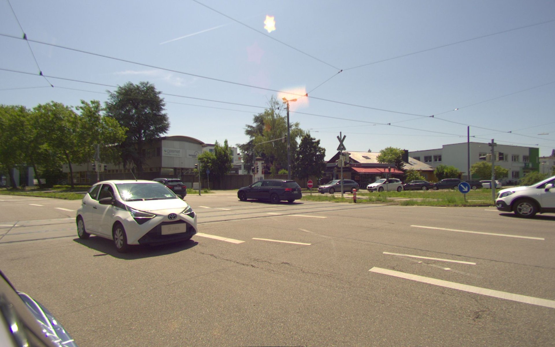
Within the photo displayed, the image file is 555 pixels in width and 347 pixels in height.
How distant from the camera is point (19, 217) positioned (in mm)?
12572

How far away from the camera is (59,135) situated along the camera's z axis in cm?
4494

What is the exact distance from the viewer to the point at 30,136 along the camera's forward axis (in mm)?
52319

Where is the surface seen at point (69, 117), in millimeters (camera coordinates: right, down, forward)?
(-27797, -7346, 39379)

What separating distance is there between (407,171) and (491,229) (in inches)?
1819

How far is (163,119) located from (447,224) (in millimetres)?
50434

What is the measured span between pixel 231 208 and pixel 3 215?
10642 mm

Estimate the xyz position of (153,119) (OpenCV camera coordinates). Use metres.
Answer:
(-20.77, -8.96, 50.03)

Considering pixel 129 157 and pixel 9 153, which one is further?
pixel 9 153

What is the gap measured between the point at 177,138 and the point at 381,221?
1948 inches

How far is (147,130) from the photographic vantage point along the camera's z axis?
4890 centimetres

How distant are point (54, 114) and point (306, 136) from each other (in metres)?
40.2

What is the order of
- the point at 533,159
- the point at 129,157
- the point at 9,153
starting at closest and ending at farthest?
the point at 129,157
the point at 9,153
the point at 533,159

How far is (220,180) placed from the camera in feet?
151

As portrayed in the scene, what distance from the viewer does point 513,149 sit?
6997 cm

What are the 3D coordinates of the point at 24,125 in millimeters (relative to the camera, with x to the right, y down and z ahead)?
(-43974, -8054, 50952)

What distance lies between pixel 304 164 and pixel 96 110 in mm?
30478

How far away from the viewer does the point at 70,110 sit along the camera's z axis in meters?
48.1

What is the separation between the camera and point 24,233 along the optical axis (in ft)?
27.8

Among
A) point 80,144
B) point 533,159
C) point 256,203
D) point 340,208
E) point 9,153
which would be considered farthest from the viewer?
point 533,159

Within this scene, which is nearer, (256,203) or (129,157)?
(256,203)

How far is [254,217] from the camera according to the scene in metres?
11.1

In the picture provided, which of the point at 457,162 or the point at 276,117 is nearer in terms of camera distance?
the point at 276,117
